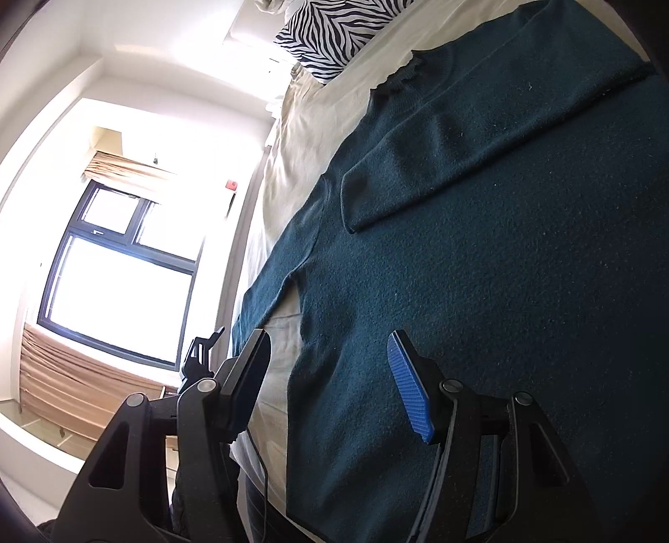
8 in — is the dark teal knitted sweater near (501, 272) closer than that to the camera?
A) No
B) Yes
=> B
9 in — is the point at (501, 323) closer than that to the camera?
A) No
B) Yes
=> B
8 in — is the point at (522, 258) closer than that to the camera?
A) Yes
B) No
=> A
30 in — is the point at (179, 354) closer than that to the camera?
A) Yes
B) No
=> B
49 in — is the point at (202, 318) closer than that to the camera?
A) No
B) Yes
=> A
